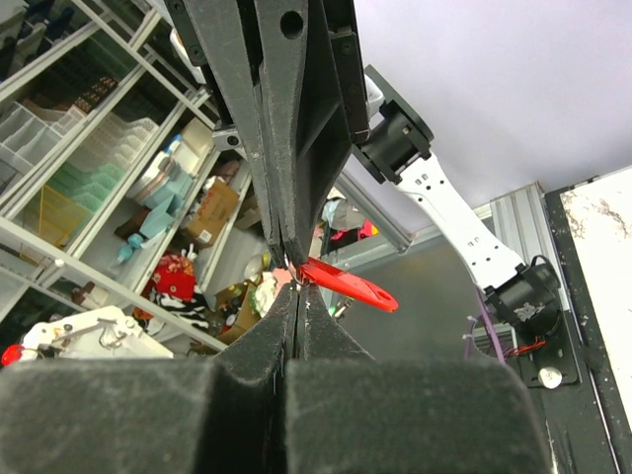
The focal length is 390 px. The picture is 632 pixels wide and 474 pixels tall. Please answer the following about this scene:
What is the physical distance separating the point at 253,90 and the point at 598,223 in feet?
2.215

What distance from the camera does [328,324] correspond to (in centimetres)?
10.1

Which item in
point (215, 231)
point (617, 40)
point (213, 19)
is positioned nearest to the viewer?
point (213, 19)

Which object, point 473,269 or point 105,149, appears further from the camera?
point 105,149

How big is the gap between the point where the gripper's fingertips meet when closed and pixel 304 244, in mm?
24

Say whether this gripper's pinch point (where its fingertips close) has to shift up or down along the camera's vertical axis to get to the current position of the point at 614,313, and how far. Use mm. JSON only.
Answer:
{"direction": "down", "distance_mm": 82}

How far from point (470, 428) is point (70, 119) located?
2.386 metres

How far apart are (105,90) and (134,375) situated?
2.511 metres

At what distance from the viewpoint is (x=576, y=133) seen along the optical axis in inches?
25.54

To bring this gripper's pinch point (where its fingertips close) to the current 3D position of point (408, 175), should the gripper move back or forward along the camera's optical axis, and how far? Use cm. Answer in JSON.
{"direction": "forward", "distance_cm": 34.4}

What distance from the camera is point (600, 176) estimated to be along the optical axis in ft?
2.220

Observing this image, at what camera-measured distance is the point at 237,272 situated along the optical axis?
8.788ft

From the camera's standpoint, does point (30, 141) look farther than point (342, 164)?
Yes

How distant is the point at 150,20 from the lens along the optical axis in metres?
2.149

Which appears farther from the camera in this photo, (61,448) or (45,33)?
(45,33)

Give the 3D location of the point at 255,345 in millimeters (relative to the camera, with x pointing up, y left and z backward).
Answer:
(-24, 14, -86)

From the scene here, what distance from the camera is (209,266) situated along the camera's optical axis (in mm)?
2130

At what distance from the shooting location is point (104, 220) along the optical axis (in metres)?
1.816

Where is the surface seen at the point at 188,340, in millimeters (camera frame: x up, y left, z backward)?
(-556, 720, -2130)

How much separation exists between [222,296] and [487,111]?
6.191 feet

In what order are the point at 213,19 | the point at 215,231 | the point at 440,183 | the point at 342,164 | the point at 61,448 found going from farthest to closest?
the point at 215,231, the point at 440,183, the point at 342,164, the point at 213,19, the point at 61,448

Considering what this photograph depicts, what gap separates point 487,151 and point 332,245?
1.580 meters

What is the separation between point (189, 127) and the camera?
2.495 meters

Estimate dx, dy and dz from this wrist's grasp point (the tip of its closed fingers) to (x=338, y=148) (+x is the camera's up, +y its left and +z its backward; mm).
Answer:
(61, -15, -30)

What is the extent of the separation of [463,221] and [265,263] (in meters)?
2.147

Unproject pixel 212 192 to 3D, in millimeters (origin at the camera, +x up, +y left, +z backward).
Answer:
(287, 645, -2362)

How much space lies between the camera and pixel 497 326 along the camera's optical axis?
2.071ft
